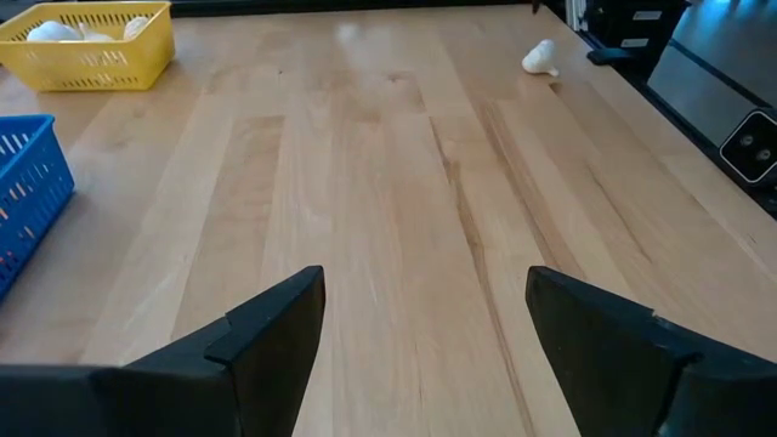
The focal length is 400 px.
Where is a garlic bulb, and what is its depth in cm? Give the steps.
Pixel: (538, 61)
Opposite edges: (523, 62), (553, 57)
Size in pixels = sqrt((553 - 523)**2 + (62 - 57)**2) = 30 px
Physical size ~ 3.2 cm
Depth = focal length * physical size / size in pixels = 400 * 3.2 / 30 = 42.7 cm
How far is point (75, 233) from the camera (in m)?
0.280
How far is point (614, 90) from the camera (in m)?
0.420
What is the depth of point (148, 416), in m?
0.041
